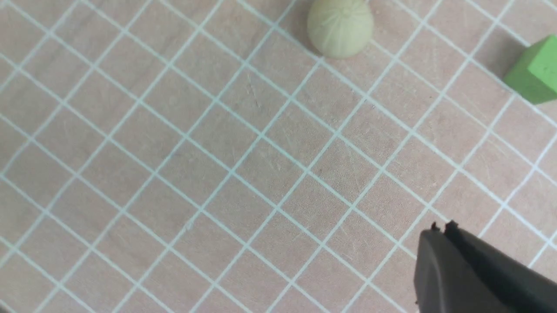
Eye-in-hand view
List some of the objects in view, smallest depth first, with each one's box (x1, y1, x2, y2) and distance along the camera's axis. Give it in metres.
- beige round object: [307, 0, 373, 59], 0.296 m
- green block: [503, 35, 557, 104], 0.298 m

